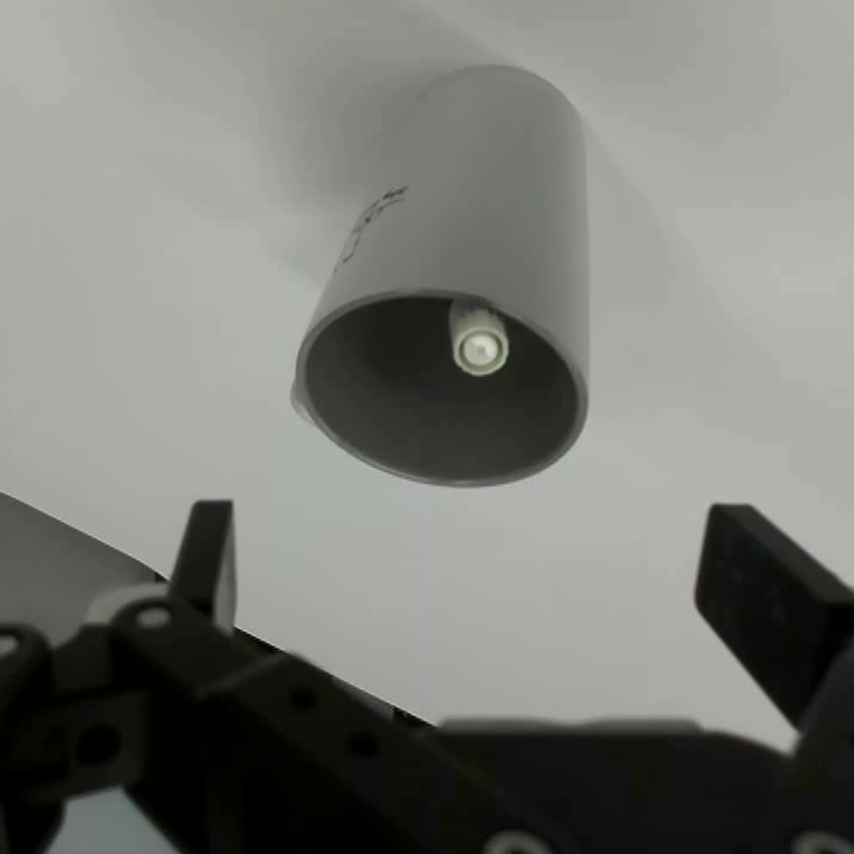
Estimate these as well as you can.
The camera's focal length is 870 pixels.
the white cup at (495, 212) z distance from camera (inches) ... 10
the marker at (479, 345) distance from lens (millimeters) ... 214
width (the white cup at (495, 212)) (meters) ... 0.07
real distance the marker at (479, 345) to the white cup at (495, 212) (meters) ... 0.05
